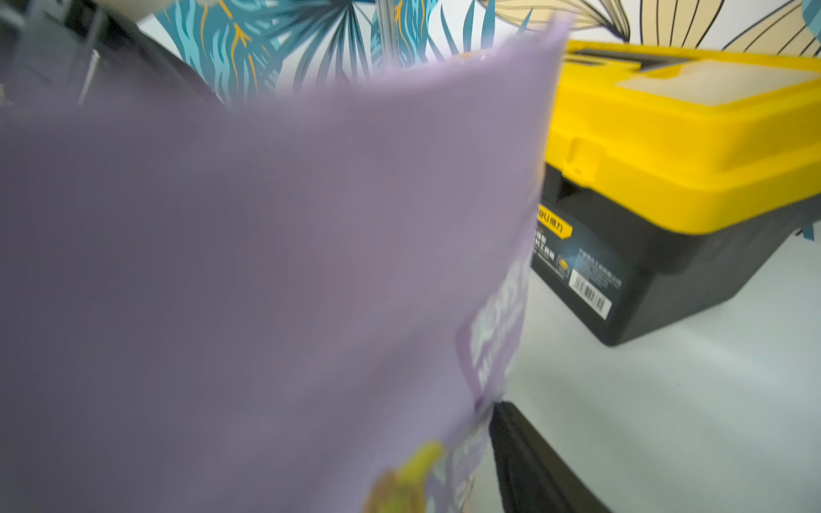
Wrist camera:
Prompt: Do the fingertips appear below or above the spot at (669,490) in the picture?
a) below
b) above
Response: b

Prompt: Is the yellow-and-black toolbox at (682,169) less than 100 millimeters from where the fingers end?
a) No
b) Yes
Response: a

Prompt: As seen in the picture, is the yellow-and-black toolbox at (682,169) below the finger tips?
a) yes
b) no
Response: b

